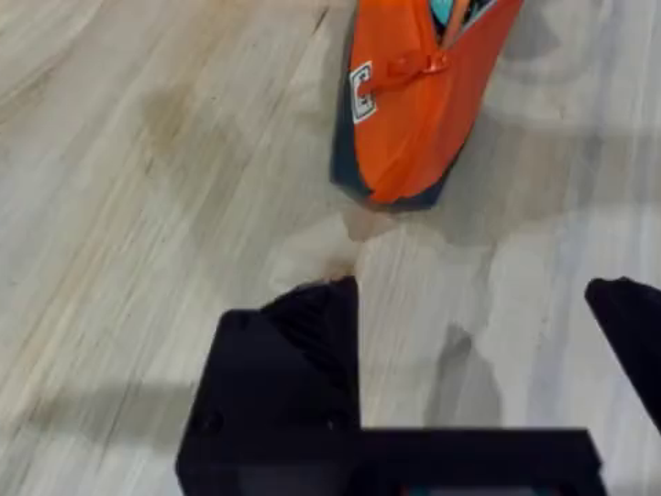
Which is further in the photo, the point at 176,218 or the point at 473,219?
the point at 473,219

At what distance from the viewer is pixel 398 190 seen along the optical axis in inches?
12.19

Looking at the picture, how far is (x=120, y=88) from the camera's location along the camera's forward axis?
341mm

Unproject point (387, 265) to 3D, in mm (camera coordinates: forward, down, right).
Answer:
(334, 12, 39)

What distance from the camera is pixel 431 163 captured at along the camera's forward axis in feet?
1.00

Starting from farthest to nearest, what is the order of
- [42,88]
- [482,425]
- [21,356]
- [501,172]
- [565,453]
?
[501,172], [42,88], [482,425], [21,356], [565,453]

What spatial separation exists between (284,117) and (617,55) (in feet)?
1.04

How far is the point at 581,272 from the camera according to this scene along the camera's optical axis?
14.22 inches

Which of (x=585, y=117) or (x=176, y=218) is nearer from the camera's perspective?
(x=176, y=218)

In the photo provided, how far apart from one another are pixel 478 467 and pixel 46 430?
0.26 metres

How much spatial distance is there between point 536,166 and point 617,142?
0.09 metres

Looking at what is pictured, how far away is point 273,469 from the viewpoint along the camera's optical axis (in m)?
0.10

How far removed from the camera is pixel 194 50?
14.19 inches

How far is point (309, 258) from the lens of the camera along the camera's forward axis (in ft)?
1.07

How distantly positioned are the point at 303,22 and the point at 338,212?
0.514 ft

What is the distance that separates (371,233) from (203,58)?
0.560ft

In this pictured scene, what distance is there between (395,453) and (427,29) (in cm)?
25.5

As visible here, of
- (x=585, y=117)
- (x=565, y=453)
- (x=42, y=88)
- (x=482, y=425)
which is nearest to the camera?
(x=565, y=453)

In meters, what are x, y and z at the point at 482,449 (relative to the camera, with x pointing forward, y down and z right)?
(0.091, 0.037, 0.028)

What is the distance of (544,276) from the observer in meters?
0.35

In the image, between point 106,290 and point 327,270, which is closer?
point 106,290

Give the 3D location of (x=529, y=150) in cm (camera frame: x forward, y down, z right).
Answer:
(38.8, -7.7, 15.8)

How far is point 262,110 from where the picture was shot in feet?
1.16
